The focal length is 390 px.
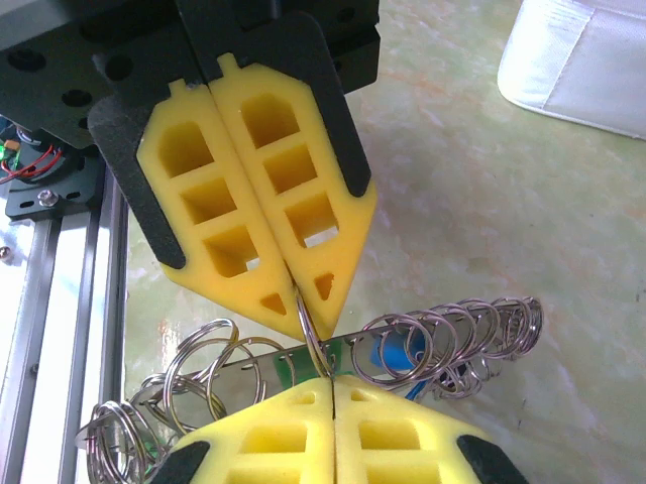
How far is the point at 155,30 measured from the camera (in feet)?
0.274

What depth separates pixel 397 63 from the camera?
1.320 feet

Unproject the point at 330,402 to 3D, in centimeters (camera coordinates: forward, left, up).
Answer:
(7.7, -0.1, -3.1)

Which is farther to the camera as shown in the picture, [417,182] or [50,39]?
[417,182]

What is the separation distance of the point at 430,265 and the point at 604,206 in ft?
0.483

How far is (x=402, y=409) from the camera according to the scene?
0.239 feet

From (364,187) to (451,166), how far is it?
0.258 meters

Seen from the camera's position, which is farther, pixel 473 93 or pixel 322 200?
pixel 473 93

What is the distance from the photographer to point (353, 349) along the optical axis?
0.135m

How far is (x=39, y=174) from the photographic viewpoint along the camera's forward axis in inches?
12.51

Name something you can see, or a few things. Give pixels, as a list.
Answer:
- keyring (243, 355)
- blue tag (389, 351)

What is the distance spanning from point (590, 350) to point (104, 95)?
278 mm

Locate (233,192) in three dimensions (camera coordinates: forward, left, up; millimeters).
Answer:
(84, 20, 11)

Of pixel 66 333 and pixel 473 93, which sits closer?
pixel 66 333

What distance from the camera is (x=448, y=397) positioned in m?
0.223

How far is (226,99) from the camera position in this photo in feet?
0.268

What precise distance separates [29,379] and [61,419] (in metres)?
0.037

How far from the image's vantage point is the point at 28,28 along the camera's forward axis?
80 mm
